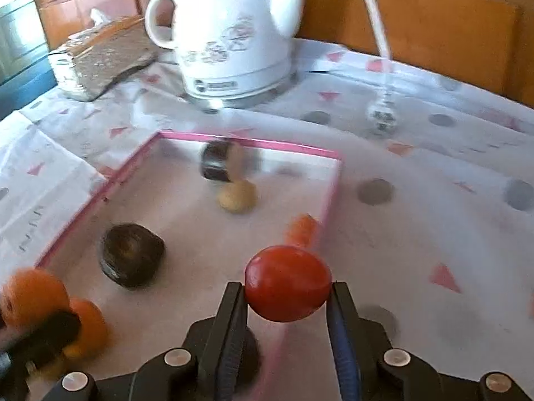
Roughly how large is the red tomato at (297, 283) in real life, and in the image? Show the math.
Physical size ≈ 2.9 cm
Endpoints: (244, 283), (332, 283)
Size in the image = 332 − 244 = 88 px
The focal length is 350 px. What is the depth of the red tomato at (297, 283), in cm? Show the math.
Distance from the camera = focal length × physical size ÷ size in the image = 350 × 2.9 ÷ 88 = 11.5 cm
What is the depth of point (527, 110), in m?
0.319
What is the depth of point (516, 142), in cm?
30.7
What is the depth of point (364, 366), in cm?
7.5
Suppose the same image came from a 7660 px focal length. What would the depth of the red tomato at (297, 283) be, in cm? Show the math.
Distance from the camera = focal length × physical size ÷ size in the image = 7660 × 2.9 ÷ 88 = 252.4 cm
